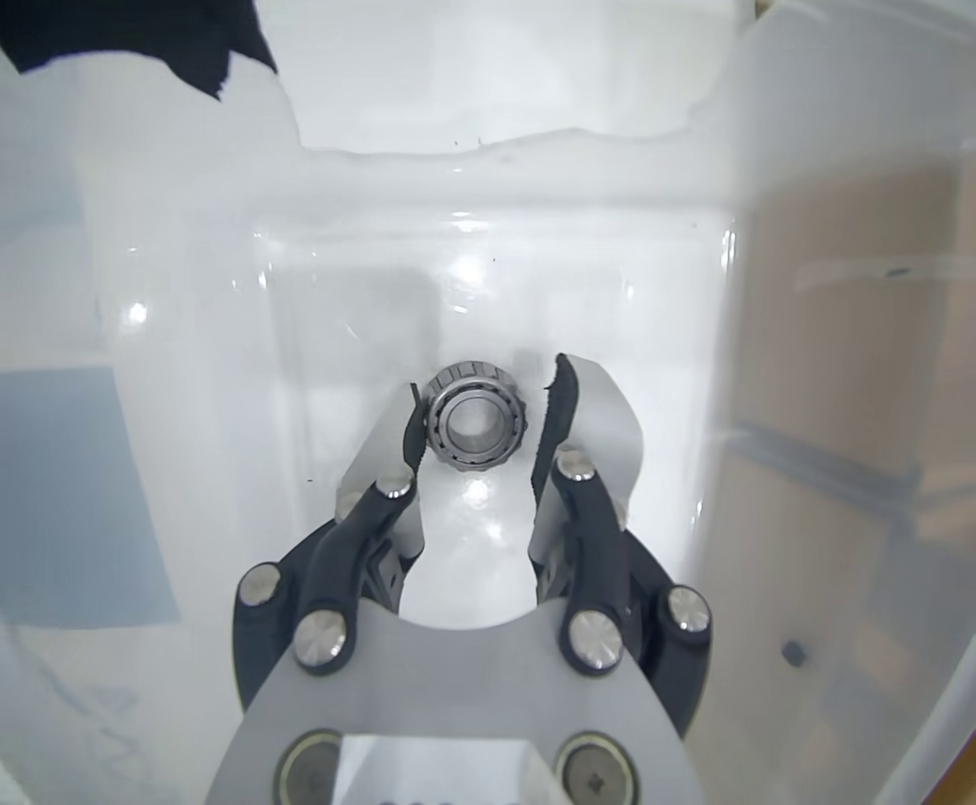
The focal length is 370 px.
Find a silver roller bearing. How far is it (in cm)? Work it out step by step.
Location: (474, 428)
Edge pixels: (471, 360), (479, 471)
Span in pixels = √((479 - 471)² + (471 - 360)²) = 111 px
True span ≈ 3.8 cm
Depth = focal length · true span / span in pixels = 370 · 3.8 / 111 = 12.7 cm
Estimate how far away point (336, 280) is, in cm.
12.2
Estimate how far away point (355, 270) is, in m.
0.121
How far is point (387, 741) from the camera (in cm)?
4.5
